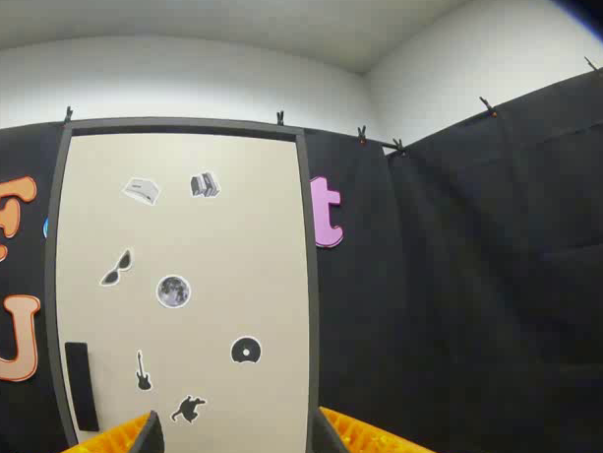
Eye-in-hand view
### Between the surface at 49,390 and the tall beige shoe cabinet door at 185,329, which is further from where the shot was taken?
surface at 49,390

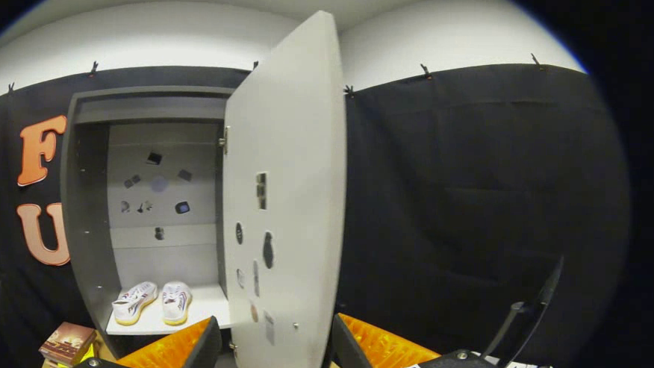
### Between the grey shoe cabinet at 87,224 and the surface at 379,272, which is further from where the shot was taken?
surface at 379,272

